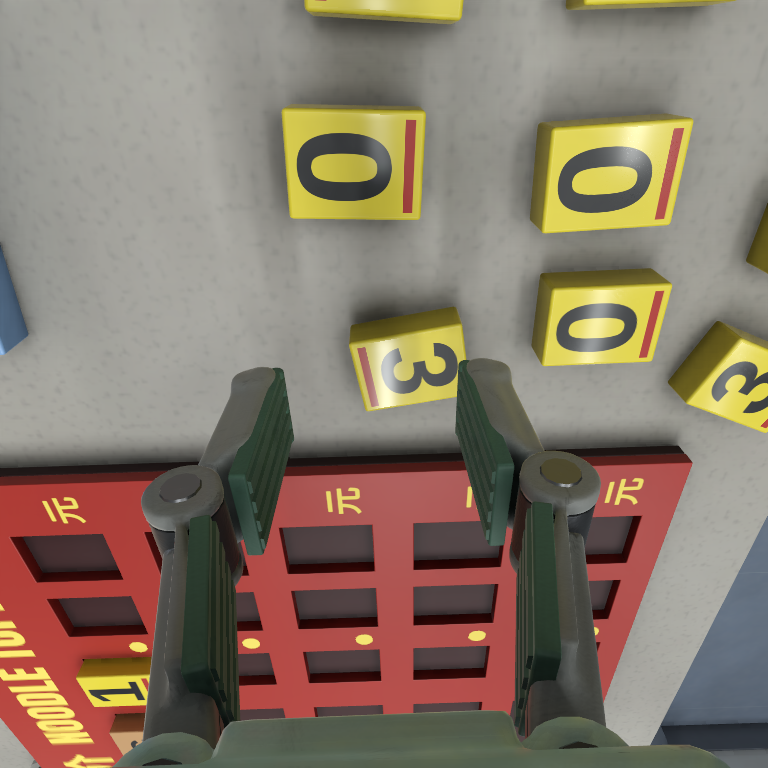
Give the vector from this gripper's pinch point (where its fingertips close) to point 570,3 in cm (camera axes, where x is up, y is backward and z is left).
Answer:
(11.4, -0.3, -5.3)

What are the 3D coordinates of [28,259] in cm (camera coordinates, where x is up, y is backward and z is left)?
(4.3, -17.9, 12.3)

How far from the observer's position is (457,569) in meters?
0.25

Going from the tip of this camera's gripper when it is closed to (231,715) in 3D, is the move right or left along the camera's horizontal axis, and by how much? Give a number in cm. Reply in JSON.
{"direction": "left", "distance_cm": 2.1}

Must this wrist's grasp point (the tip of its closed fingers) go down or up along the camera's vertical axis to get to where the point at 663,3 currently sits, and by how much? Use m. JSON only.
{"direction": "up", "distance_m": 0.109}

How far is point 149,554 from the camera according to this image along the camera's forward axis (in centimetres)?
23.8

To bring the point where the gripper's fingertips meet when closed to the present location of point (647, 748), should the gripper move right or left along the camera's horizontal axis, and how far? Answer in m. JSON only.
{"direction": "right", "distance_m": 0.028}

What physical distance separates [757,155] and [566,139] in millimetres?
70

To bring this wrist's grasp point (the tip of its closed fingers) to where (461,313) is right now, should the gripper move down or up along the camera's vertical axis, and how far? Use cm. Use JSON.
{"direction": "up", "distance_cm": 3.8}

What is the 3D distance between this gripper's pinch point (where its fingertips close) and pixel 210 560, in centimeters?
5.8

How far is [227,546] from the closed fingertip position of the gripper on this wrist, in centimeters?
4.7

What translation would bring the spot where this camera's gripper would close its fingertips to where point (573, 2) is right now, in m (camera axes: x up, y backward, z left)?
(0.112, -0.001, -0.053)

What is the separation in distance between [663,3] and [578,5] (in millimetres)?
21

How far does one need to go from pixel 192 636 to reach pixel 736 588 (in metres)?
2.00

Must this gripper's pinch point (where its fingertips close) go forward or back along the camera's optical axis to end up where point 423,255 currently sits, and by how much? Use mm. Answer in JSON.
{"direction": "forward", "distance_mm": 45}

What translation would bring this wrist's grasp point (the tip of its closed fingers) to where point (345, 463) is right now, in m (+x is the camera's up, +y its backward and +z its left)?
(-0.022, -0.085, 0.014)

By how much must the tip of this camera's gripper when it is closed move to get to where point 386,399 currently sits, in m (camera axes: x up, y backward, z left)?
(0.006, -0.057, -0.004)

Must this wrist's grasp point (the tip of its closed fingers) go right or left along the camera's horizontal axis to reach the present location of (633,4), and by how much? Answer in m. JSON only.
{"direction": "right", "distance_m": 0.067}

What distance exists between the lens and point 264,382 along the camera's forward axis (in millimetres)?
132

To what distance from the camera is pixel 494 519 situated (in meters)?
0.11
